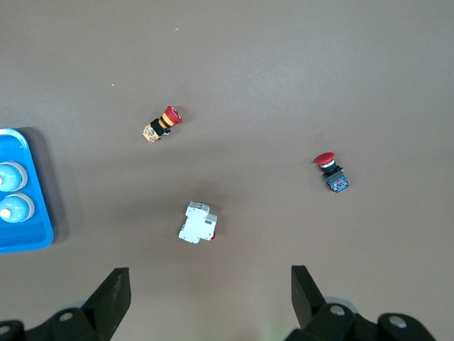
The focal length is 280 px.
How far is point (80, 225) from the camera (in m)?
0.616
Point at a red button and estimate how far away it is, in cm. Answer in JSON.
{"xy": [323, 159], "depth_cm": 54.3}
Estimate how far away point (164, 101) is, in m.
0.552
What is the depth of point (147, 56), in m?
0.533
